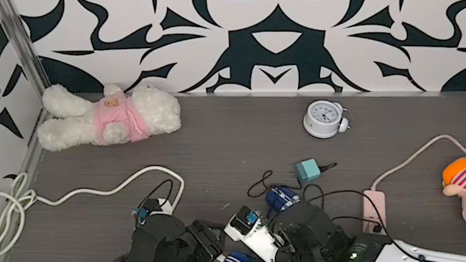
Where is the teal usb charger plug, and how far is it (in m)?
(309, 169), 1.051 m
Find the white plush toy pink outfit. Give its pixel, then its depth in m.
(70, 121), 1.033 m
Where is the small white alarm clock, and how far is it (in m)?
(322, 118), 1.126 m
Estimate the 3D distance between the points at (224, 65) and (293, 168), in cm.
32.9
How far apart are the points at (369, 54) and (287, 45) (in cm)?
20.4
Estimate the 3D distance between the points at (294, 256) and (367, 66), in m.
0.658
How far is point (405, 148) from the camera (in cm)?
110.5
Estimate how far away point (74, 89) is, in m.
1.117
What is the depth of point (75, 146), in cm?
104.2
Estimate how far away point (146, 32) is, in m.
1.125
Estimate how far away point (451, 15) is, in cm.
109.6
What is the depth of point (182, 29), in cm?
111.7
